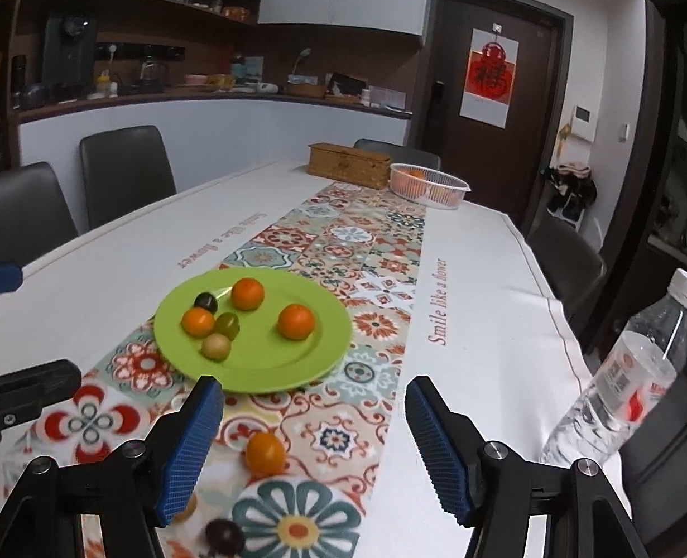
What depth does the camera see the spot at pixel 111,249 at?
Approx. 48.2 centimeters.

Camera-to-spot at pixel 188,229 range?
Approx. 59.2 centimeters.

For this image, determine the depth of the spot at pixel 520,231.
Approx. 215.5 centimeters.

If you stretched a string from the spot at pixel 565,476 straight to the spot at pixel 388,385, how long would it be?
Approx. 28.0 centimeters.

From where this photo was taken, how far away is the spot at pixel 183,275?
Approx. 45.2 centimeters.

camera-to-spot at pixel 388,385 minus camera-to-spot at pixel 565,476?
Approx. 27.4 centimeters.

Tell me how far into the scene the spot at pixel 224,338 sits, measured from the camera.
Approx. 31.7 centimeters.

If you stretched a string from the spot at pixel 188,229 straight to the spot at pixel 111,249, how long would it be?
Approx. 15.4 centimeters.

